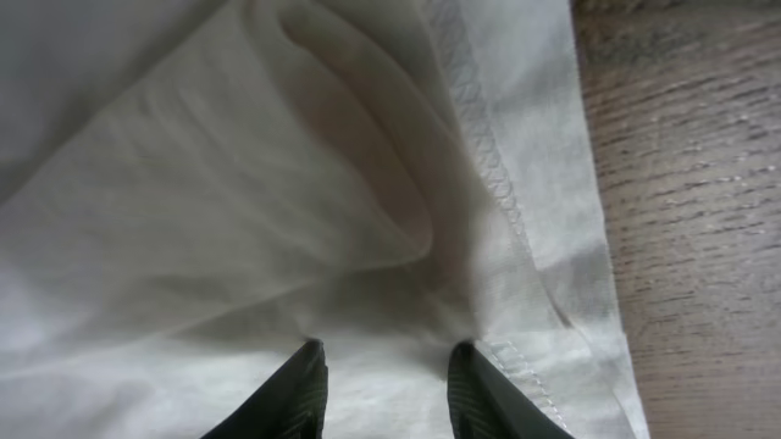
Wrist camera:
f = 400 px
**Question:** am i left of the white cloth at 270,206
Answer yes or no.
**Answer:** No.

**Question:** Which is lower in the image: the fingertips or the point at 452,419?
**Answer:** The point at 452,419.

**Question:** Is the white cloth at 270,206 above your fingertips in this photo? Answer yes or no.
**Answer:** Yes.

